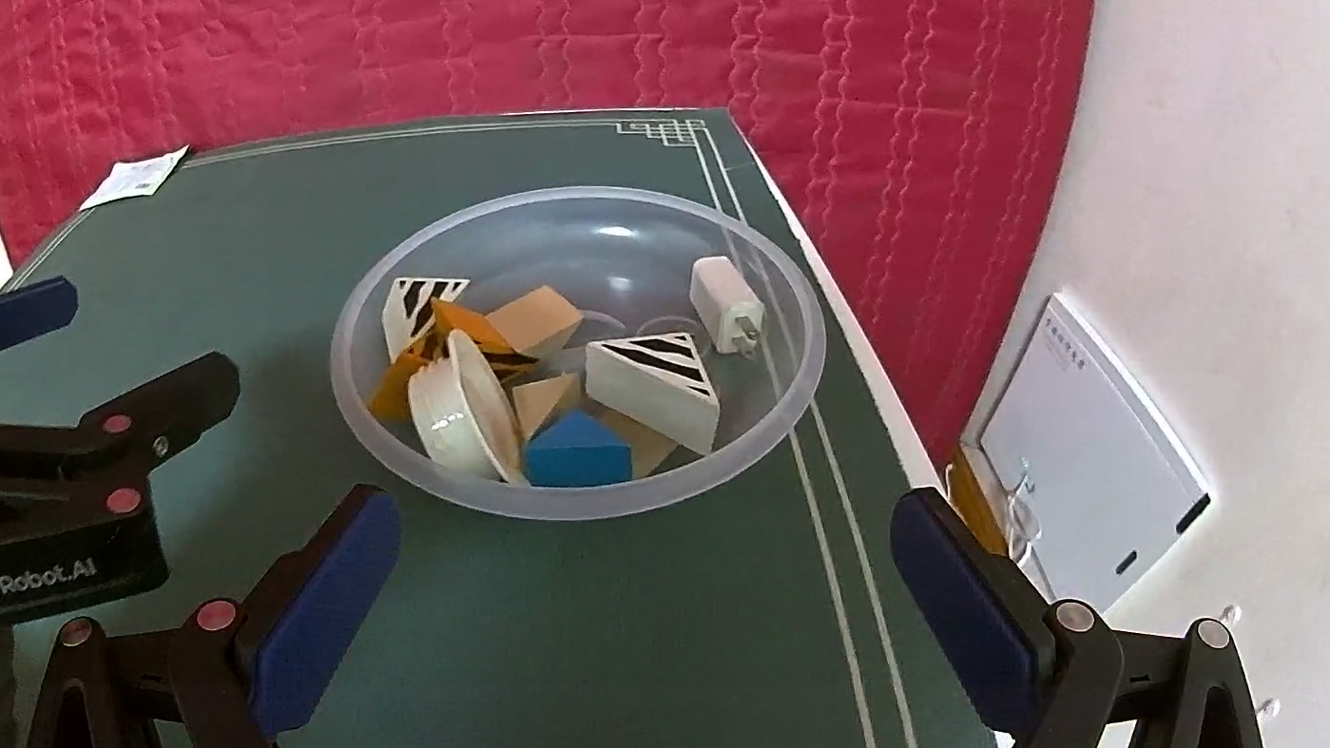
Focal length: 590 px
Question: If the white charger seen at column 724, row 293 and the white threaded cap seen at column 461, row 412 were slid sideways until both sat on one line of sight from the camera, which would block the view of the other, the white charger seen at column 724, row 293 or the white threaded cap seen at column 461, row 412?
Answer: the white threaded cap

Question: From the camera's view, which way should the white threaded cap seen at column 461, row 412 not be slid if it is meant to get closer to the white charger seen at column 724, row 293 sideways: right or left?
Answer: left

Question: Which word wrongly describes where the white charger seen at column 724, row 293 is relative to the white threaded cap seen at column 461, row 412, left or right?
Answer: left

Question: Suppose a robot drags the white box seen at column 1089, row 445 a little to the right. Relative to the image, is that toward the centre or away from the centre?
Answer: away from the centre

Question: If the robot collected items in top-down order as shown in the photo, which of the white charger seen at column 724, row 293 or the blue block seen at column 580, row 450 would be collected later?
Answer: the blue block

